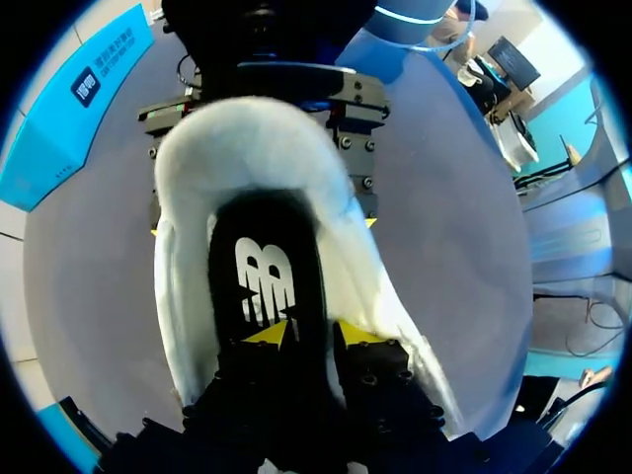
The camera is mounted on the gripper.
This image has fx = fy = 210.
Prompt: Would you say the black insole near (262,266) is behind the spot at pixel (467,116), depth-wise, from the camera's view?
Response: No.

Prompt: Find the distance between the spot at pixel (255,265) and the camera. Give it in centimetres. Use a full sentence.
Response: From the viewpoint of this photo, the spot at pixel (255,265) is 10.4 cm away.

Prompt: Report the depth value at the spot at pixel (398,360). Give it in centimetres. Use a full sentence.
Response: From the lens, the spot at pixel (398,360) is about 6.9 cm away.

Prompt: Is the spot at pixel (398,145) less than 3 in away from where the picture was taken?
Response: No.

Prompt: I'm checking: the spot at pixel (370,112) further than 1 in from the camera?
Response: Yes.

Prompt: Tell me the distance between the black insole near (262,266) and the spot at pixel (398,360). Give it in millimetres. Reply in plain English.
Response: Straight-line distance, the black insole near (262,266) to the spot at pixel (398,360): 79 mm.

